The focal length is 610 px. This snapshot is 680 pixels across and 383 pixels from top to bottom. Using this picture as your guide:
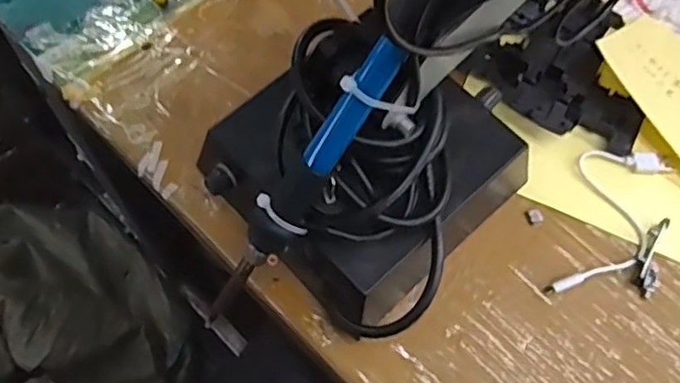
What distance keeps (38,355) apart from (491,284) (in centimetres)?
60.6

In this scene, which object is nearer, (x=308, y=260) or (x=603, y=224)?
(x=308, y=260)

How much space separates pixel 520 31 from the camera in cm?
41.9

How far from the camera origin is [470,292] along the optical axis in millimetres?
347

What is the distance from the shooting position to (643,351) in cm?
34.2

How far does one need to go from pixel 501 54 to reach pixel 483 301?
0.167 metres

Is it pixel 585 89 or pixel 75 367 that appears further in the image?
pixel 75 367

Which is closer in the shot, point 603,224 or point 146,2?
point 603,224

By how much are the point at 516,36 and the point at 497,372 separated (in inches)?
8.70

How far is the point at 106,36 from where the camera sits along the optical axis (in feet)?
1.325

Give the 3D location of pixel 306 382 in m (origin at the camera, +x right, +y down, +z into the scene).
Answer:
(-0.026, 0.150, 0.478)

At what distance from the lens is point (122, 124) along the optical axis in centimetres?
37.8

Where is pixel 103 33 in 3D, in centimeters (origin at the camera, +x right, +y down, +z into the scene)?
(-15.8, -10.6, 40.5)

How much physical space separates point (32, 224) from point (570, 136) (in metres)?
0.771

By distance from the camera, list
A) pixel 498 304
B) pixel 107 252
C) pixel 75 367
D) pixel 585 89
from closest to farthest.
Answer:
pixel 498 304
pixel 585 89
pixel 75 367
pixel 107 252

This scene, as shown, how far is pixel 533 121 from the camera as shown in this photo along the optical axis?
0.377 metres

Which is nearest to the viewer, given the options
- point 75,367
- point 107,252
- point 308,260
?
point 308,260

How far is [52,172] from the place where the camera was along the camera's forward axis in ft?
3.377

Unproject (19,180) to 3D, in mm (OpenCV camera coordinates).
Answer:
(-530, -18, 992)

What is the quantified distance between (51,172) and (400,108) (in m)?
0.917

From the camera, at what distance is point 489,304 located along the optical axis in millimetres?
345

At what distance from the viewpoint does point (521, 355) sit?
1.101 ft

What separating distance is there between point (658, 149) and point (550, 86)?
0.077 meters
